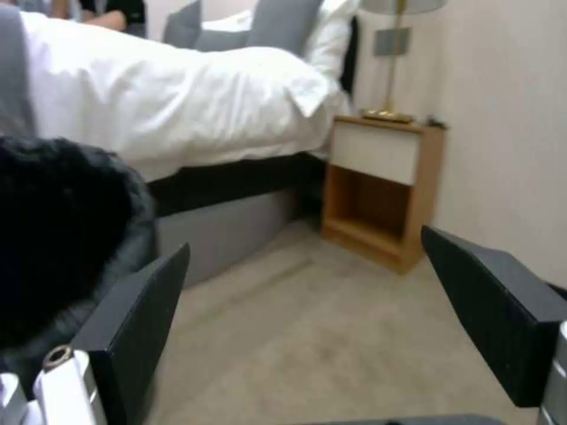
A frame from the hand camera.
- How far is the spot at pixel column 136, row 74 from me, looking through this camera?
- Around 68.5 centimeters.
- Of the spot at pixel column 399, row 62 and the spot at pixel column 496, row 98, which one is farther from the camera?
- The spot at pixel column 399, row 62.
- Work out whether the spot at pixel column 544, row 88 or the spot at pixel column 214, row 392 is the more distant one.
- The spot at pixel column 544, row 88.
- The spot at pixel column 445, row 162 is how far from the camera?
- Around 128.1 centimeters.
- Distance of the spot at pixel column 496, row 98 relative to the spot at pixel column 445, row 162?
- Around 25.6 centimeters.
